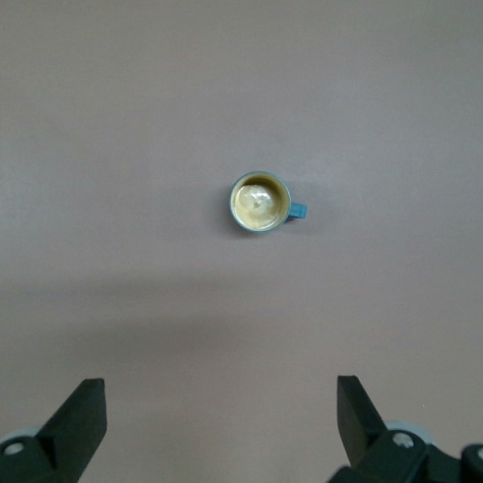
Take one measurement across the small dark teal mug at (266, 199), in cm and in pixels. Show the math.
Physical span: about 8.9 cm
Edges: (230, 213), (288, 191)
Span in the image = sqrt((288 - 230)^2 + (213 - 191)^2) = 62 px
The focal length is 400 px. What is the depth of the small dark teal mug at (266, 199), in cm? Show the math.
Distance = focal length * physical span / span in the image = 400 * 8.9 / 62 = 57.4 cm
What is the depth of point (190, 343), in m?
0.631
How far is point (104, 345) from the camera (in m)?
0.630
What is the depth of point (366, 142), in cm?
61.4
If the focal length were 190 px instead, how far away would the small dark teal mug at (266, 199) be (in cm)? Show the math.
Distance = focal length * physical span / span in the image = 190 * 8.9 / 62 = 27.3 cm
